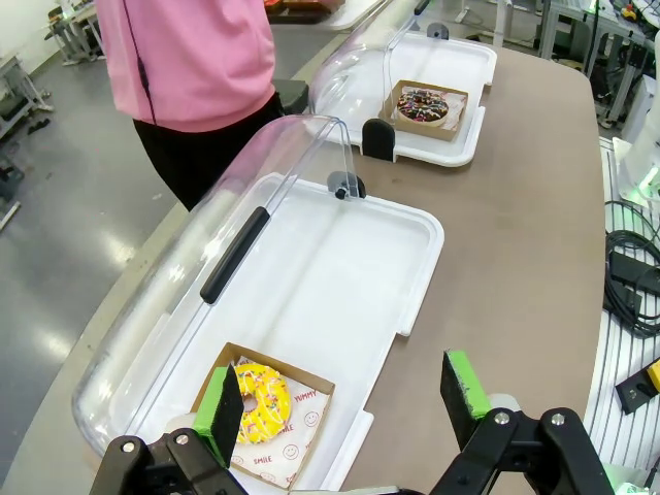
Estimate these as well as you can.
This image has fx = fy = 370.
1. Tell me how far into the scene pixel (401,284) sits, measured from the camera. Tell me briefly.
Maybe 47.6 centimeters.
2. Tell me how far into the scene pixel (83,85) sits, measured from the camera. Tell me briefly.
Maybe 325.7 centimeters.
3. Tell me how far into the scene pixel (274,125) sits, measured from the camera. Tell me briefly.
Maybe 41.4 centimeters.
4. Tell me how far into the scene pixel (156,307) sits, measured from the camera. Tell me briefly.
Maybe 29.8 centimeters.
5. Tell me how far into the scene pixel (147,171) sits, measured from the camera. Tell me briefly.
Maybe 212.7 centimeters.
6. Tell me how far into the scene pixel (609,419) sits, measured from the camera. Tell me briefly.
Maybe 44.9 centimeters.
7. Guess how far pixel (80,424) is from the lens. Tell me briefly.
25.4 centimeters from the camera.
